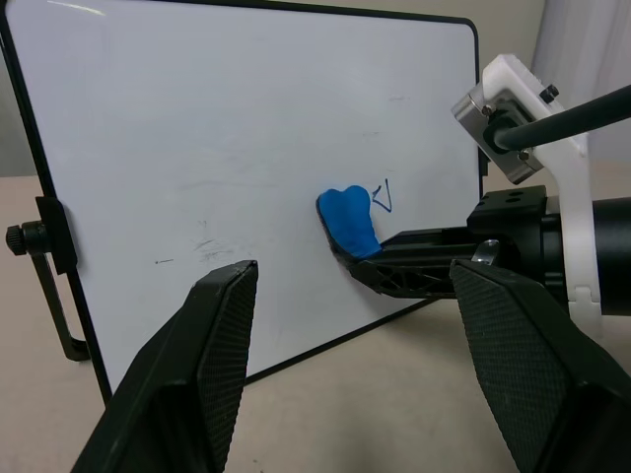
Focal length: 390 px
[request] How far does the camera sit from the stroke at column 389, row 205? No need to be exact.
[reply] About 10 inches.
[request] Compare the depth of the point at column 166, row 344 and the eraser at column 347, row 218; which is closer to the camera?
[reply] The point at column 166, row 344.
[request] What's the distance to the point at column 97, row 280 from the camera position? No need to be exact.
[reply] About 7 inches.
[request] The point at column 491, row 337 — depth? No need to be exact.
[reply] About 3 inches.
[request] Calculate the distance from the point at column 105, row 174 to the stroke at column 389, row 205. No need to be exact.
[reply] About 6 inches.
